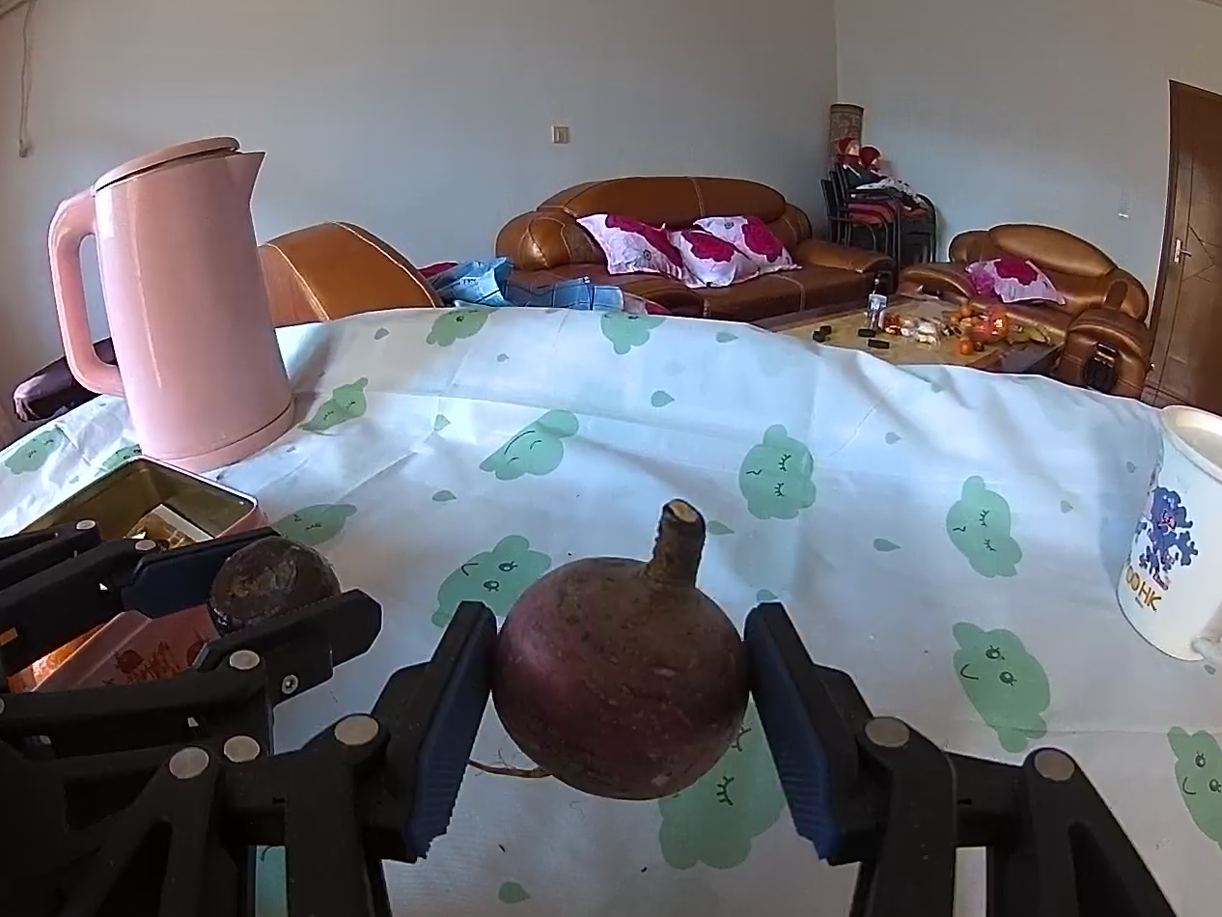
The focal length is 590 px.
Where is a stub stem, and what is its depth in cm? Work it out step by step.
Position in the image: (682, 531)
Edge pixels: (668, 584), (687, 502)
Apparent span = √((687 − 668)² + (584 − 502)²) = 84 px
Actual span ≈ 1.5 cm
Distance = focal length × actual span / apparent span = 590 × 1.5 / 84 = 10.5 cm
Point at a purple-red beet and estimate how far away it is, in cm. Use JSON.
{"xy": [618, 671], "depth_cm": 9.5}
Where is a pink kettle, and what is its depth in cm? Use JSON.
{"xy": [205, 383], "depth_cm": 33.5}
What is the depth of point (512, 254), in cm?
248.3
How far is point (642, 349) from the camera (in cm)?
37.7
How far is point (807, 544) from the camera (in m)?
0.27
